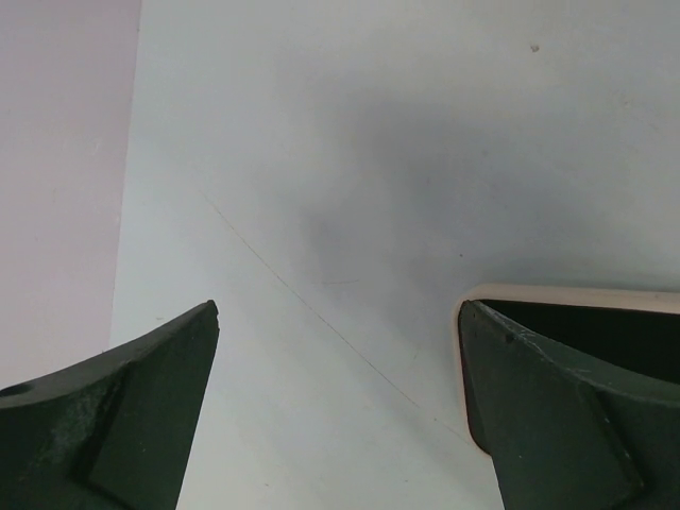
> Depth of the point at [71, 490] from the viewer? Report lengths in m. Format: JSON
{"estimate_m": 0.073}
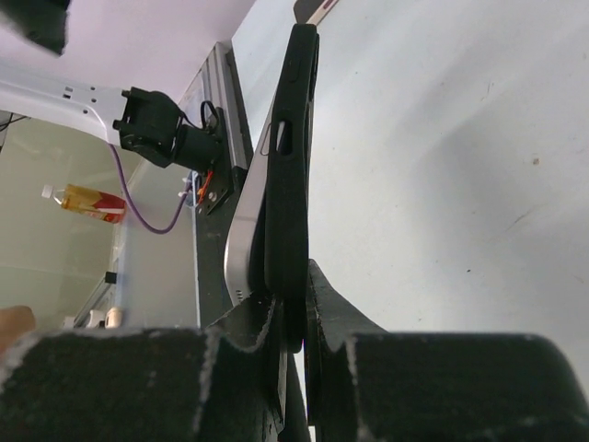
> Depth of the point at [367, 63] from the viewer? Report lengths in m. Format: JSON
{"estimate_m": 0.364}
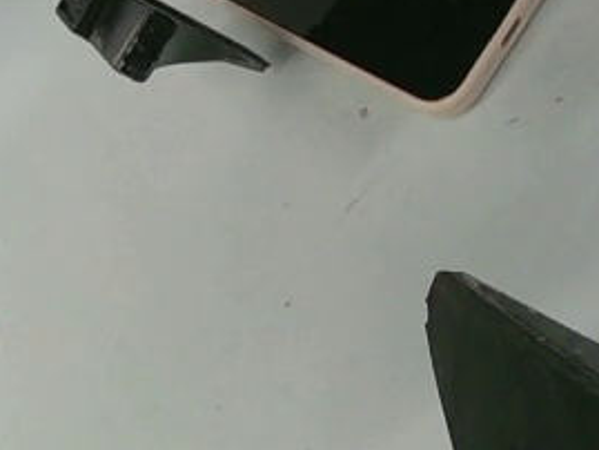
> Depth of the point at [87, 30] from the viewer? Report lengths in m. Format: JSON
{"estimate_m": 0.288}
